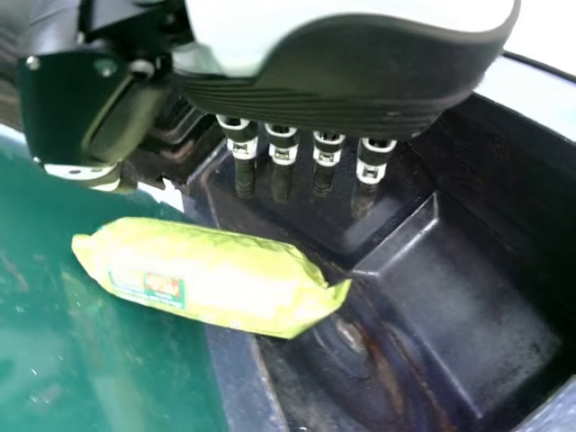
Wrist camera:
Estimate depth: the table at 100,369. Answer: About 135mm
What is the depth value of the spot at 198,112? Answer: About 300mm
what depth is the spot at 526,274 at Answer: About 339mm
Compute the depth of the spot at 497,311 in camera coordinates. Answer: About 363mm
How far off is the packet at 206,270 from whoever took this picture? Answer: About 169mm
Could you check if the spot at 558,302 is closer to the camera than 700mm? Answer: Yes
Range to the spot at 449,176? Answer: About 422mm
